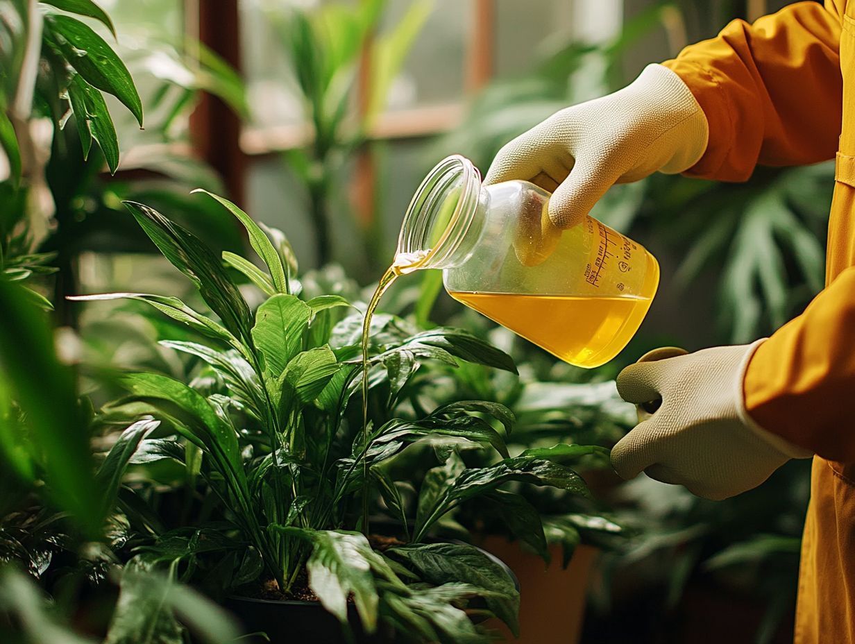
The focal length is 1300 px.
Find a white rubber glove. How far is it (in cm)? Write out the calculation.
Position in the image: (607, 143)
Edge pixels: (486, 183), (699, 106)
Apparent span = √((699 − 486)² + (183 − 106)²) = 226 px
Physical span ≈ 18.6 cm
Distance from the camera = focal length × physical span / apparent span = 1300 × 18.6 / 226 = 107.0 cm
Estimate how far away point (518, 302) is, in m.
1.008
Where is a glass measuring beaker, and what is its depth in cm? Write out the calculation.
Position in the image: (528, 264)
Edge pixels: (410, 202), (638, 323)
Apparent span = √((638 − 410)² + (323 − 202)²) = 258 px
Physical span ≈ 20.2 cm
Distance from the camera = focal length × physical span / apparent span = 1300 × 20.2 / 258 = 101.8 cm
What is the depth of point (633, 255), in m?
1.038
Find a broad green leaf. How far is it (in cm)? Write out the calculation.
Position in the image: (496, 479)
Edge pixels: (424, 508), (570, 468)
Apparent span = √((570 − 424)² + (508 − 468)²) = 151 px
Physical span ≈ 11.4 cm
Distance from the camera = focal length × physical span / apparent span = 1300 × 11.4 / 151 = 98.1 cm
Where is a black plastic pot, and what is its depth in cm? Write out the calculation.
Position in the image: (309, 618)
Edge pixels: (243, 624), (517, 588)
Apparent span = √((517 − 243)² + (624 − 588)²) = 276 px
Physical span ≈ 19.1 cm
Distance from the camera = focal length × physical span / apparent span = 1300 × 19.1 / 276 = 90.0 cm
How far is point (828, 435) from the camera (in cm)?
92.8
